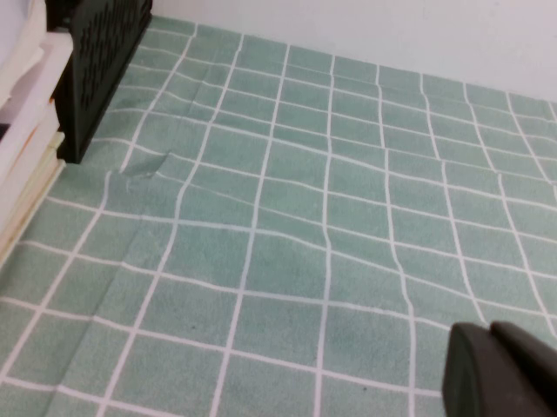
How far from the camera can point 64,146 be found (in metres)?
0.326

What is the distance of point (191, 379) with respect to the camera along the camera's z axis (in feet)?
0.831

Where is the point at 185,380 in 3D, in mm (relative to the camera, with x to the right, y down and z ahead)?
(-41, 79, 253)

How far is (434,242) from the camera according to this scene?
0.357 metres

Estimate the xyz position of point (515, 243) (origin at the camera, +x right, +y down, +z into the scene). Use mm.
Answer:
(172, 21, 374)

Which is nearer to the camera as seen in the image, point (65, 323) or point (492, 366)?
point (492, 366)

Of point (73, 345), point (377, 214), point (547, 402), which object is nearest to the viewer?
point (547, 402)

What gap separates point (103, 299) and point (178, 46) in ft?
0.936

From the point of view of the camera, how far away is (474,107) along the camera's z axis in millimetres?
508

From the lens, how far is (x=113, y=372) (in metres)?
0.248

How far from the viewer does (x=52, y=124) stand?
297mm

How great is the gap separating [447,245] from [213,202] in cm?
16.1

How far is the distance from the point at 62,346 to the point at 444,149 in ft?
1.092

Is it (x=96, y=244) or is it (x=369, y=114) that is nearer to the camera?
(x=96, y=244)

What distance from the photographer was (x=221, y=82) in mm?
451

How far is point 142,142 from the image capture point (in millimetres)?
371

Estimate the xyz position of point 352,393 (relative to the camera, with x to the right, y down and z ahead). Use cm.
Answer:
(4.0, 9.0, 26.4)

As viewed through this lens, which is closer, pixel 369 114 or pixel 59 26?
pixel 59 26

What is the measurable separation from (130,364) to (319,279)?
0.387 ft

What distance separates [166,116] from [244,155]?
0.069m

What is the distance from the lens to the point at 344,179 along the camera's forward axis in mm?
388

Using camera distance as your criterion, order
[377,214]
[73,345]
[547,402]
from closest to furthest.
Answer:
[547,402]
[73,345]
[377,214]

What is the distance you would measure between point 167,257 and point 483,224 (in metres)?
0.228
